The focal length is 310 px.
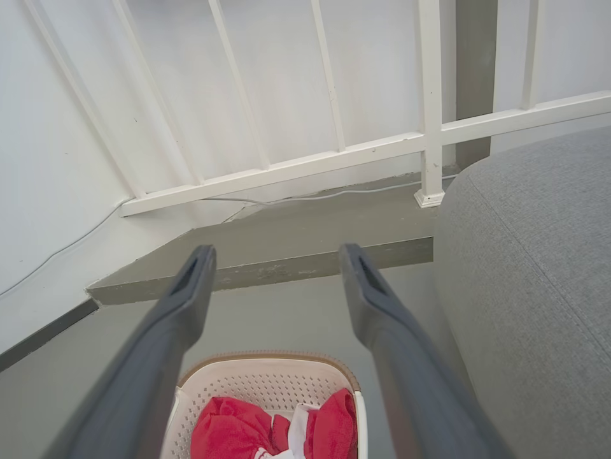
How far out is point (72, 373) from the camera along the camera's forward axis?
0.69m

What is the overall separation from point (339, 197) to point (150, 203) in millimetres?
544

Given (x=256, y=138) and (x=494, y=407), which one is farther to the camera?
(x=256, y=138)

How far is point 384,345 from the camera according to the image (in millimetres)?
76

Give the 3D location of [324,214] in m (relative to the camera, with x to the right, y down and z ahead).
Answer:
(0.053, -0.042, 0.881)

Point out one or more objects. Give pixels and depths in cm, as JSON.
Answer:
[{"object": "basket", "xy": [267, 382], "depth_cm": 48.7}]

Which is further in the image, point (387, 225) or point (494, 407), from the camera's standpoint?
point (387, 225)

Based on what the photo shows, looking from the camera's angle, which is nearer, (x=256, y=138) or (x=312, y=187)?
(x=256, y=138)

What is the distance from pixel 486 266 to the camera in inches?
13.27

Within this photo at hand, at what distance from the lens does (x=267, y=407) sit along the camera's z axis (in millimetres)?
503

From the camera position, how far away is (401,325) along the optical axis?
78mm

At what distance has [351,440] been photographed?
0.40 meters

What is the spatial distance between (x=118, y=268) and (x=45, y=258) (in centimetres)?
19.2

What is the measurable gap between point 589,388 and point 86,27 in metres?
1.02

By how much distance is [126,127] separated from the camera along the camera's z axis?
789 millimetres

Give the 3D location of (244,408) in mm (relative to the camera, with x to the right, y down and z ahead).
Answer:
(-92, 274, 465)

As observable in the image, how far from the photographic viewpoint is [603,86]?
72.1cm

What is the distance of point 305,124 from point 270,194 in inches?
9.52
